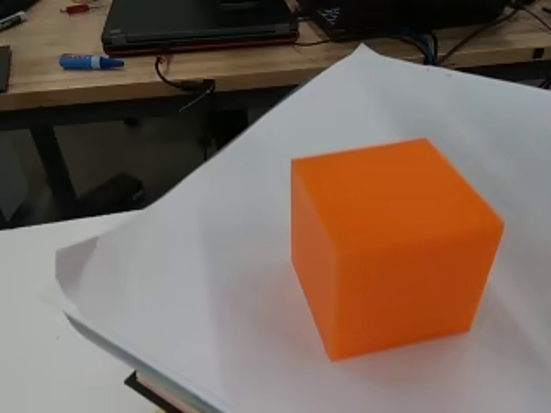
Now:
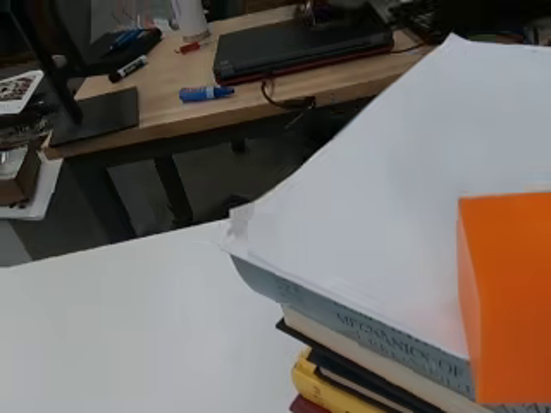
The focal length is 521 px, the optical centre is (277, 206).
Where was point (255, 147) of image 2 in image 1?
[150, 124]
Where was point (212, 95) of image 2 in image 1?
[98, 66]
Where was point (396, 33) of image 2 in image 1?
[302, 25]
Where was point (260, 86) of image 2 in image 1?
[154, 62]
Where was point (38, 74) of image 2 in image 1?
out of view
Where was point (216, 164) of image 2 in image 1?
[105, 138]
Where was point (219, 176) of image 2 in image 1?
[108, 152]
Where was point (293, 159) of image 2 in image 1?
[190, 141]
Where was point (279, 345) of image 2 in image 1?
hidden
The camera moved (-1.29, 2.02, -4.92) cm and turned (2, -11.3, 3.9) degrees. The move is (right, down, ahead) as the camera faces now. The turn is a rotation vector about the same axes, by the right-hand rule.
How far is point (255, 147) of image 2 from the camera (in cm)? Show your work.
In image 1: (150, 124)
Lens distortion: small
Without the rotation = (150, 124) rotated by (-2, 11.3, -3.9) degrees = (251, 150)
Parallax in x = 251 - 255 = -4 px, too small to triangulate
Estimated depth ≈ 231.7 cm
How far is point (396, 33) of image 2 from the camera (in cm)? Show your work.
In image 1: (302, 25)
Lens distortion: small
Without the rotation = (302, 25) rotated by (-2, 11.3, -3.9) degrees = (394, 36)
Parallax in y = 36 - 33 = 3 px, too small to triangulate
Estimated depth ≈ 107.9 cm
